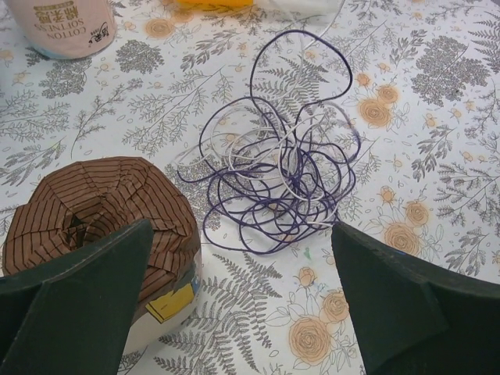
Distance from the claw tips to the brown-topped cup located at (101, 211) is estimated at 9.6 cm.
